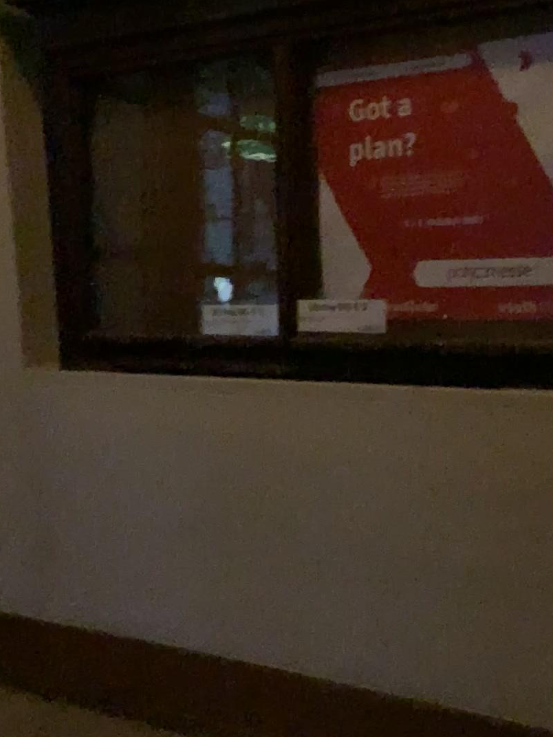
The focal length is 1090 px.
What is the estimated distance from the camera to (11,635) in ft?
11.0

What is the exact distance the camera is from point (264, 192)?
9.24 ft

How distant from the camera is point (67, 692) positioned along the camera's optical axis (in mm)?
3215

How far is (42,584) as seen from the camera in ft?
10.9

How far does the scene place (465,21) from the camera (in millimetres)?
2396

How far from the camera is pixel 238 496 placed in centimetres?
285

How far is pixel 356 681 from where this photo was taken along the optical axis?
270 centimetres

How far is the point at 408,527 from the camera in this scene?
256 cm

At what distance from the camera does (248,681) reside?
9.46 feet

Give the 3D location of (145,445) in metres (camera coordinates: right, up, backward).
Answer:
(-0.36, -0.21, -3.01)
